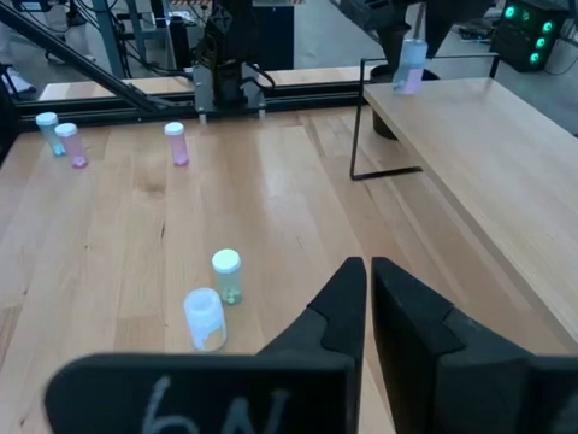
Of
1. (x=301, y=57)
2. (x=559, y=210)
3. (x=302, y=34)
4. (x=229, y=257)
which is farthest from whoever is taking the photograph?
(x=302, y=34)

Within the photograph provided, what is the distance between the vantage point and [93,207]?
552 millimetres

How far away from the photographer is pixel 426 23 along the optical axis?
0.445m

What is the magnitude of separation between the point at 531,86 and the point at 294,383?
374.2 cm

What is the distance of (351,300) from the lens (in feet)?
0.262

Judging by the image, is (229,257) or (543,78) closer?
(229,257)

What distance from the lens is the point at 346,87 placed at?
82.0 centimetres

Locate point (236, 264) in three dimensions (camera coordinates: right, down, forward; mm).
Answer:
(-51, 47, 393)

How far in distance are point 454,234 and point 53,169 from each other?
596mm

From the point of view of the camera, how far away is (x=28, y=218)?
1.759 feet

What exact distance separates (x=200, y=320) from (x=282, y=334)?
305 mm

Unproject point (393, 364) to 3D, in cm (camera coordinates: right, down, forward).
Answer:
(2.2, 3.1, 8.1)

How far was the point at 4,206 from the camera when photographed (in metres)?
0.555

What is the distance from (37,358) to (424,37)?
0.543m

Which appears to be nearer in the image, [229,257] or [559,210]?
[559,210]

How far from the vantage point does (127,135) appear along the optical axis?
0.691m

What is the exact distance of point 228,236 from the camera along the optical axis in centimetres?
50.7
